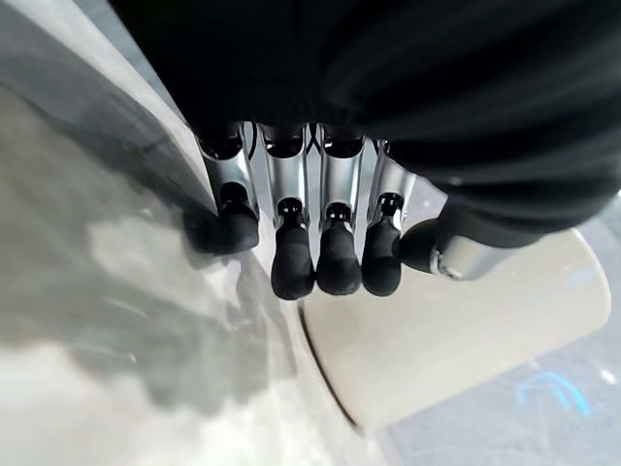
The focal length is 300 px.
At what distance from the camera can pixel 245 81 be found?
0.07 meters

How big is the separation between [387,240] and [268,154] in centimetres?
6.3

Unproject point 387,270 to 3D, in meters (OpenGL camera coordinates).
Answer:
(0.030, -0.009, -0.129)

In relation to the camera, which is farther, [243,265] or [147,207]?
[243,265]

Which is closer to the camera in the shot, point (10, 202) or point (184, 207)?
point (10, 202)

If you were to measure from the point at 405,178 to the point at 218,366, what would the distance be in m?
0.10

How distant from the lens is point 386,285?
5.11 inches

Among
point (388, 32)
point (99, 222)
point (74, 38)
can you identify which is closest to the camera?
point (388, 32)

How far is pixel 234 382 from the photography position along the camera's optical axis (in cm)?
9.0

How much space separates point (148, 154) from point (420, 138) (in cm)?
9.9

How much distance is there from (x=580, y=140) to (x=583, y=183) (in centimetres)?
1.5

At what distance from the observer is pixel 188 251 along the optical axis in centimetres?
10.3

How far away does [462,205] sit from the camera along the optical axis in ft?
0.28

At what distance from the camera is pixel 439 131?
0.06 m

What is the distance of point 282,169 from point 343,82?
0.07 m

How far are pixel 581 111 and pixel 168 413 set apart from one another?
0.309 feet

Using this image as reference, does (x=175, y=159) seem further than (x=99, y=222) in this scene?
Yes

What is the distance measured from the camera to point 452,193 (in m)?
0.08

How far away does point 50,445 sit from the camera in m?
0.05

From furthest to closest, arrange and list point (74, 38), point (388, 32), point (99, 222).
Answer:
point (74, 38)
point (99, 222)
point (388, 32)

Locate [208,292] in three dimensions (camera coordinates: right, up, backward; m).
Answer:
(-0.037, -0.014, -0.103)

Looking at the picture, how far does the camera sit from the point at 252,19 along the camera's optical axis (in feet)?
0.18

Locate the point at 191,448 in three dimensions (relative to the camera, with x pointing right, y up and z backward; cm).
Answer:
(-2.6, -4.1, -6.2)
